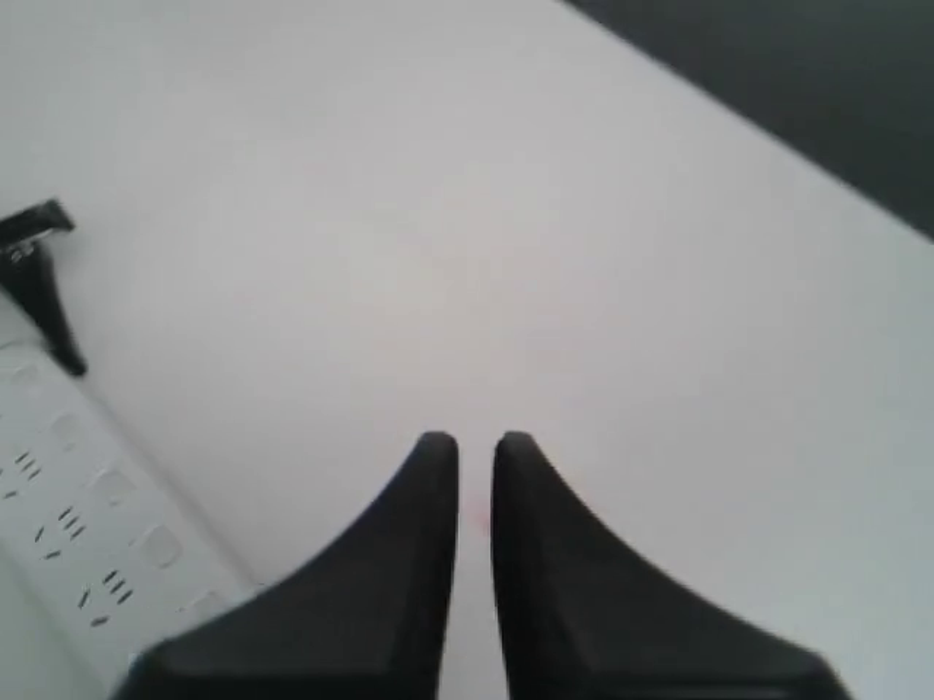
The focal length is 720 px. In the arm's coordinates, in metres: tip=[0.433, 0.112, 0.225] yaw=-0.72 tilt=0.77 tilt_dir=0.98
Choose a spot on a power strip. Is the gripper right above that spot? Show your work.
Power strip: at (88, 554)
Going straight down, the gripper lands at: (519, 593)
Offset right in the picture ≈ -0.202 m
Offset up in the picture ≈ 0.015 m
Picture right, in the arm's axes = (cos(yaw), sin(yaw)) = (cos(-0.72), sin(-0.72)) = (0.752, -0.659)
Picture up, in the arm's axes = (-sin(yaw), cos(yaw)) = (0.659, 0.752)
Move = offset right × picture right + offset up × picture up = -0.202 × (0.752, -0.659) + 0.015 × (0.659, 0.752) = (-0.142, 0.144) m
New position = tip + move = (0.433, 0.112) + (-0.142, 0.144) = (0.291, 0.256) m
Distance to move = √((-0.142)² + 0.144²) = 0.202 m
Lined up (within 0.02 m)? 0.202 ≥ 0.02, so no
